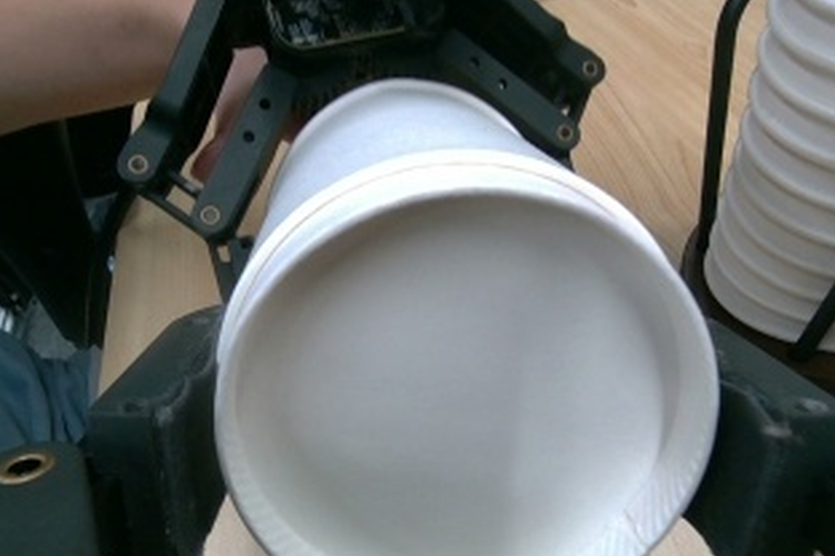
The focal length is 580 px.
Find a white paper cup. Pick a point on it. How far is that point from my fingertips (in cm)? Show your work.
Where the fingertips would meet: pixel (435, 343), depth ≈ 11.2 cm
White paper cup: pixel (467, 380), depth ≈ 7.2 cm
Ahead = object depth - fingertip depth = 7.2 - 11.2 = -4.0 cm
Right of the fingertips ≈ 0.1 cm
Down from the fingertips ≈ 0.2 cm
Straight-line distance = sqrt(ahead^2 + right^2 + down^2) = sqrt((-4.0)^2 + 0.1^2 + 0.2^2) = 4.0 cm
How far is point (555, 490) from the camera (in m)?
0.076
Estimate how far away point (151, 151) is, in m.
0.150
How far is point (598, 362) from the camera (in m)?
0.072
